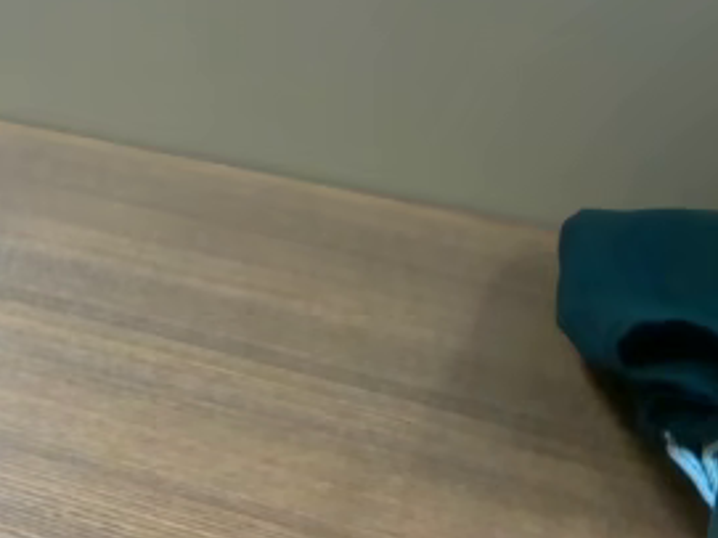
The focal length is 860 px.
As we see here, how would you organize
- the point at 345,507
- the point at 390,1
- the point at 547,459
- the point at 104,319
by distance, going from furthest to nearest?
the point at 390,1 → the point at 104,319 → the point at 547,459 → the point at 345,507

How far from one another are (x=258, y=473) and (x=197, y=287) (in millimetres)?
151

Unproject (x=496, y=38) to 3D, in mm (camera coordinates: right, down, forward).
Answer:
(91, -153, 564)

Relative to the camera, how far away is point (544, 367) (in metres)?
0.476

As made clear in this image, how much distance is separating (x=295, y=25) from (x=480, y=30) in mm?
127

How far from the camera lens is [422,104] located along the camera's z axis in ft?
1.965

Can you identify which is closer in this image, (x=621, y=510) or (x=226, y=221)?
(x=621, y=510)

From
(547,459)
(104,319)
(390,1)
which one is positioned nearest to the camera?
(547,459)

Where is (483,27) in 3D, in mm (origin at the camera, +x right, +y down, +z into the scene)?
(82, -160, 562)

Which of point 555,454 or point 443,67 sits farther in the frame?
point 443,67

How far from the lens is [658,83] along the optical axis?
1.840 ft

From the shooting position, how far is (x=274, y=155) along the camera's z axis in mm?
642

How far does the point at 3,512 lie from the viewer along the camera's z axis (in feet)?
1.094

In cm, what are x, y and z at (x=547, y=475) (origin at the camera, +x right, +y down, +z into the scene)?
(8.4, 9.2, 40.1)

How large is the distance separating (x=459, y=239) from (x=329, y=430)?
230 millimetres

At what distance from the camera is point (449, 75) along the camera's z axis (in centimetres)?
58.4

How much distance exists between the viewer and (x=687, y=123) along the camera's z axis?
571 millimetres

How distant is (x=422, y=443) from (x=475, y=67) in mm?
281

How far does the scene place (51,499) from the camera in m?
0.344

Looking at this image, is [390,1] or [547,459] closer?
[547,459]

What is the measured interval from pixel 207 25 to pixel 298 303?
22.9 cm

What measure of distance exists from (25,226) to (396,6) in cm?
28.0

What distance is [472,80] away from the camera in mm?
583
